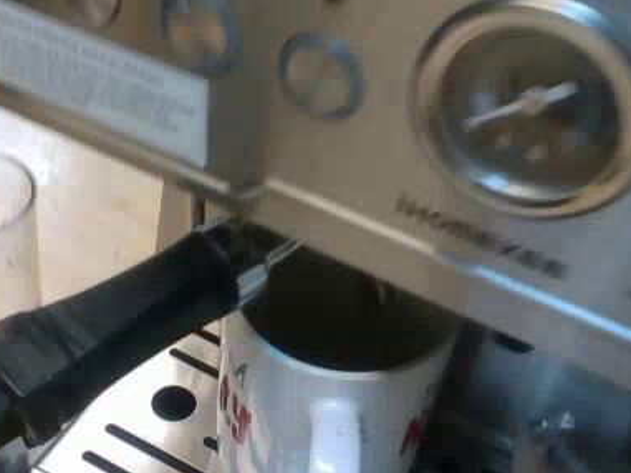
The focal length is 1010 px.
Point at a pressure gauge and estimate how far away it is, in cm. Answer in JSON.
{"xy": [529, 103], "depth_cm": 19.4}
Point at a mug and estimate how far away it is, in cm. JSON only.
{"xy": [333, 359], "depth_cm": 33.1}
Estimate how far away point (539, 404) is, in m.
0.392
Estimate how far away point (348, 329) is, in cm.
33.5
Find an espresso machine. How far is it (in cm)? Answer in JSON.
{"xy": [481, 83], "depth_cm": 19.6}
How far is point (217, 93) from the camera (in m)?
0.229
